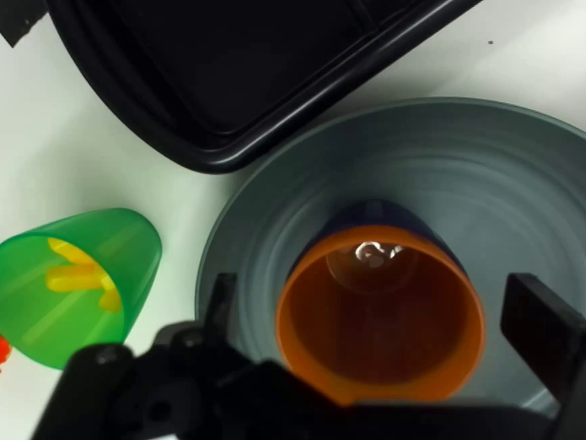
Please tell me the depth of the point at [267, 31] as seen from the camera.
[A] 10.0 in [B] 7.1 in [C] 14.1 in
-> A
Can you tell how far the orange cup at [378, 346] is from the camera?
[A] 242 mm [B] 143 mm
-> A
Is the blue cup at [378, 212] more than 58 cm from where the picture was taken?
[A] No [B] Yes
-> A
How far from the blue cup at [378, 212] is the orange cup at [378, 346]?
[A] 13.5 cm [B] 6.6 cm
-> B
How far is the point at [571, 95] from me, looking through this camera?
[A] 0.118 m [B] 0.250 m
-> B
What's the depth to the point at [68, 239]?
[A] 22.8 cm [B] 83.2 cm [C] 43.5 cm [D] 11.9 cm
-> A
